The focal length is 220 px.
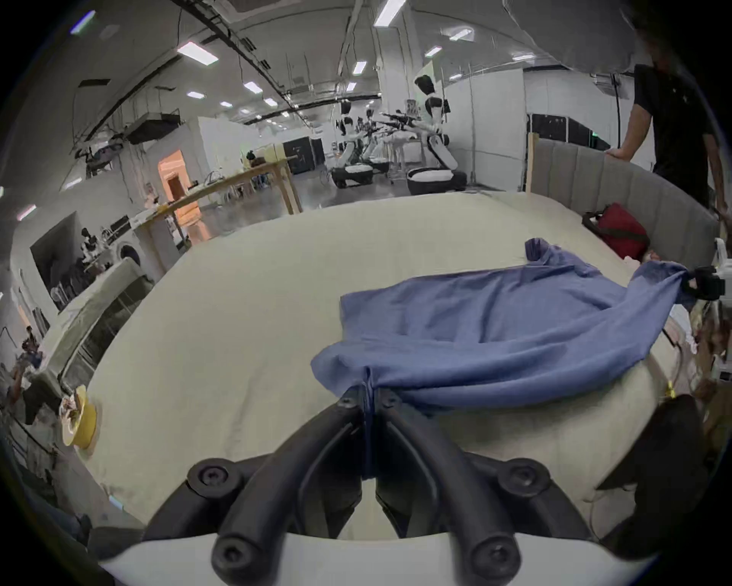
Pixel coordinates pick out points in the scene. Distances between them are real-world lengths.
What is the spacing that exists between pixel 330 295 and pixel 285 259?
10.06 inches

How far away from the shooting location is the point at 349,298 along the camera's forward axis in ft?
1.307

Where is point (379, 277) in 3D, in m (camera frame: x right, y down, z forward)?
(0.028, -0.035, 0.465)

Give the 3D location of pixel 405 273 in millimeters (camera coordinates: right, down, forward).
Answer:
(86, -45, 466)

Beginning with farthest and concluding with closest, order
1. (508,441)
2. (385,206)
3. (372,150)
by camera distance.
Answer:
(372,150) → (385,206) → (508,441)

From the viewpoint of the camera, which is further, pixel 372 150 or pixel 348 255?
pixel 372 150

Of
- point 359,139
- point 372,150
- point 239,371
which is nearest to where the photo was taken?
point 239,371

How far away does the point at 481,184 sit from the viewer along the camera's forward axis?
9.056 ft

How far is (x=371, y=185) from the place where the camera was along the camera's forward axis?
339.1 cm

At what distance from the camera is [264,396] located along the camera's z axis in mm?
270

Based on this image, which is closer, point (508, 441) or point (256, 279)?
point (508, 441)

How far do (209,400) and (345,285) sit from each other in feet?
1.132

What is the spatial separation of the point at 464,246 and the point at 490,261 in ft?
0.308

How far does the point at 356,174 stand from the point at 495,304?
11.783 feet

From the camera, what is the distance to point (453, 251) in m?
0.518

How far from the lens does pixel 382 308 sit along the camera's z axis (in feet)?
1.194

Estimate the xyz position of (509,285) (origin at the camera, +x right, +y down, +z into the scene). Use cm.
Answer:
(26.7, -1.5, 34.8)

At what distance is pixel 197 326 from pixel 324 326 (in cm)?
34.3

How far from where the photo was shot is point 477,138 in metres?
2.402

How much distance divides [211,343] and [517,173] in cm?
321.1

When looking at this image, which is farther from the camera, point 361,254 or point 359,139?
point 359,139

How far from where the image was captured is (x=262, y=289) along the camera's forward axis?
1.628 feet

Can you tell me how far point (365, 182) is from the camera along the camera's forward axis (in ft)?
11.207
